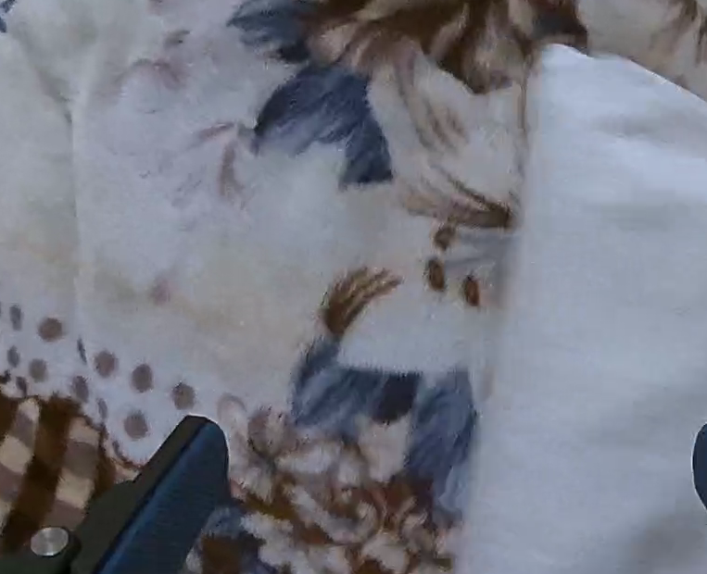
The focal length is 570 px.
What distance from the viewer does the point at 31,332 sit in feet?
0.760

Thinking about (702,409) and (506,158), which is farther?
(506,158)

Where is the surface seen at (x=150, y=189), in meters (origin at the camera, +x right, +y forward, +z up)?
(-0.087, 0.227, 0.039)

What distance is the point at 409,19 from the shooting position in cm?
21.3

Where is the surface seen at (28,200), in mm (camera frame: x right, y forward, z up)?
(-161, 242, 38)

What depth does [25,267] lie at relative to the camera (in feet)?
0.777

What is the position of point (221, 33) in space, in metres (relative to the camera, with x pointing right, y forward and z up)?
(-0.062, 0.230, 0.110)

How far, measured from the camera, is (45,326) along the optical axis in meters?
0.231

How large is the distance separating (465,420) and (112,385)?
143 mm

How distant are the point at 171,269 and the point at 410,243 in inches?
3.78

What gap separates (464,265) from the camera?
0.199 metres

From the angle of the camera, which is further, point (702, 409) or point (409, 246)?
point (409, 246)

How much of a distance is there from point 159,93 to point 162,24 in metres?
0.037

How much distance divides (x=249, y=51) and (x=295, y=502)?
183mm

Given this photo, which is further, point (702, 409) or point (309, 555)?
point (309, 555)

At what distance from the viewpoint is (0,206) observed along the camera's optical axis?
245mm

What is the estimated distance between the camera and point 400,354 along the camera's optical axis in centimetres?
20.1

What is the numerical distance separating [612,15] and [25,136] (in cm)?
28.5

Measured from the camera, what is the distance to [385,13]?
21.5cm

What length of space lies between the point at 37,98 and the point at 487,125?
22.6 cm

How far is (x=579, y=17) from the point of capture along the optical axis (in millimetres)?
202
